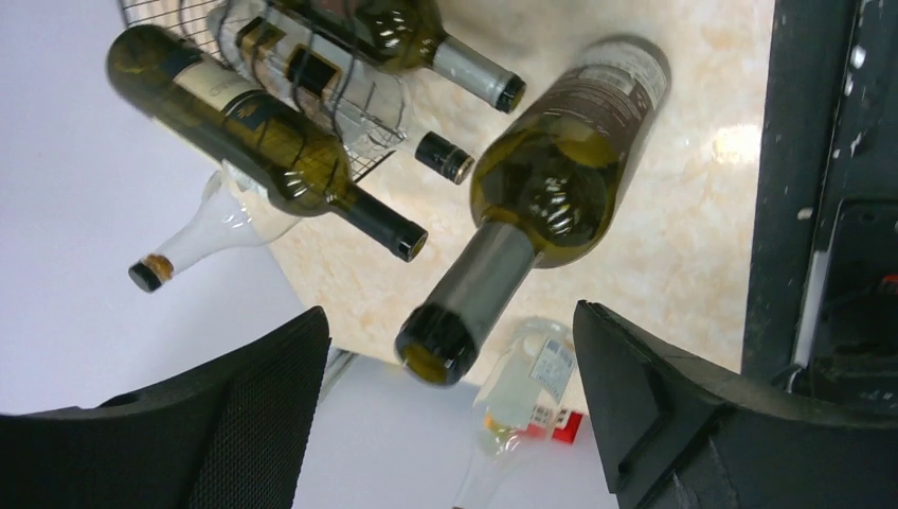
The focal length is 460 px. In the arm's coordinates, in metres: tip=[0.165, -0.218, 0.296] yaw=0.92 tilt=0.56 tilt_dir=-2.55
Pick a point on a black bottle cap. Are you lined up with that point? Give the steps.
Black bottle cap: pixel (437, 352)
Going straight down, the gripper lands at: (546, 203)
Gap right in the picture ≈ -0.002 m
Gap up in the picture ≈ -0.011 m
Picture right, in the arm's axes = (cos(yaw), sin(yaw)) = (cos(0.92), sin(0.92)) = (0.606, 0.796)
Picture up, in the arm's axes = (-sin(yaw), cos(yaw)) = (-0.796, 0.606)
Move = gap right × picture right + gap up × picture up = -0.002 × (0.606, 0.796) + (-0.011) × (-0.796, 0.606) = (0.008, -0.008) m
Goal = tip + move = (0.165, -0.218) + (0.008, -0.008) = (0.173, -0.226) m
Length of the move = √(0.008² + (-0.008)²) = 0.011 m
Lined up (within 0.02 m)? 0.011 < 0.02, so yes
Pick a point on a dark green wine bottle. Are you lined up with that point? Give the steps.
Dark green wine bottle: pixel (394, 29)
Going straight down, the gripper lands at: (546, 203)
Gap right in the picture ≈ -0.176 m
Gap up in the picture ≈ 0.022 m
Picture right, in the arm's axes = (cos(yaw), sin(yaw)) = (cos(0.92), sin(0.92)) = (0.606, 0.796)
Picture up, in the arm's axes = (-sin(yaw), cos(yaw)) = (-0.796, 0.606)
Move = gap right × picture right + gap up × picture up = -0.176 × (0.606, 0.796) + 0.022 × (-0.796, 0.606) = (-0.124, -0.127) m
Goal = tip + move = (0.165, -0.218) + (-0.124, -0.127) = (0.041, -0.345) m
Length of the move = √((-0.124)² + (-0.127)²) = 0.177 m
Lined up (within 0.02 m)? 0.177 ≥ 0.02, so no
